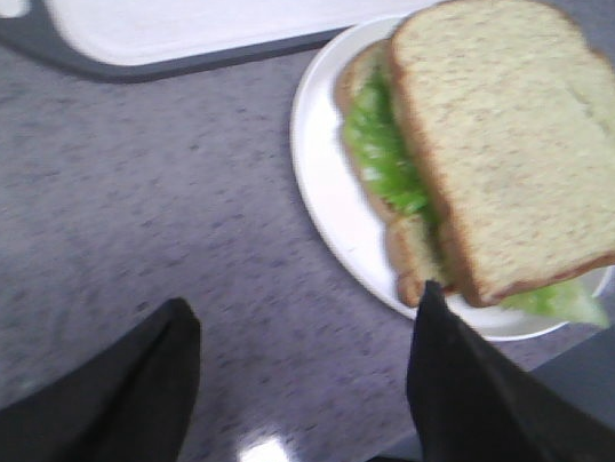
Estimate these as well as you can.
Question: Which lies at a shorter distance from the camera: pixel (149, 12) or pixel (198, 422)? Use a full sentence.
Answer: Of pixel (149, 12) and pixel (198, 422), the shallower in depth is pixel (198, 422).

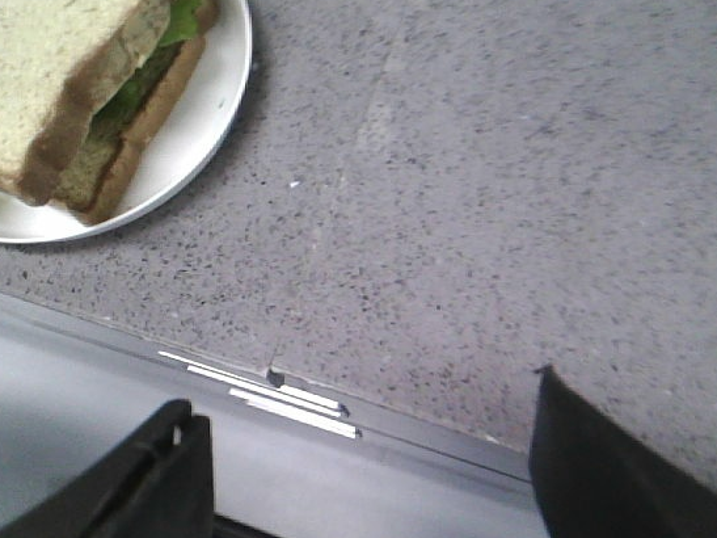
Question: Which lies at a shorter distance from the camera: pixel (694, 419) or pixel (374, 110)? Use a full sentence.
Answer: Of pixel (694, 419) and pixel (374, 110), the shallower in depth is pixel (694, 419).

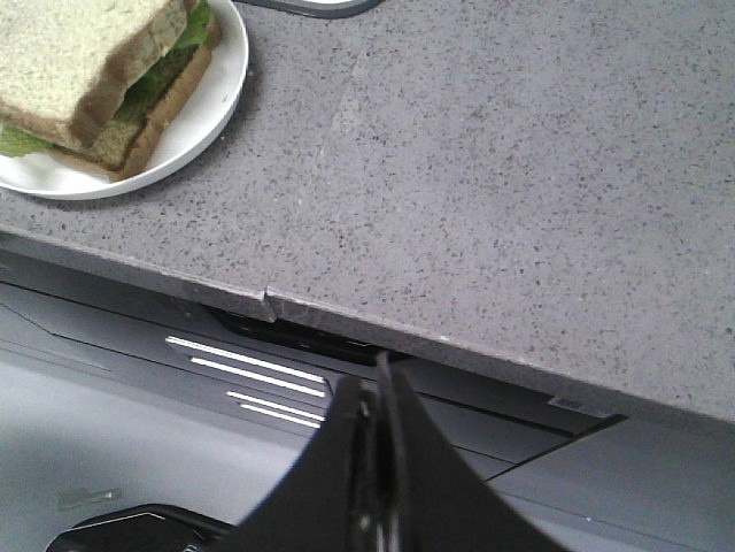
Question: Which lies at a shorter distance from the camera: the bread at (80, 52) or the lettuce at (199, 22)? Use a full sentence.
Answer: Of the bread at (80, 52) and the lettuce at (199, 22), the shallower in depth is the bread.

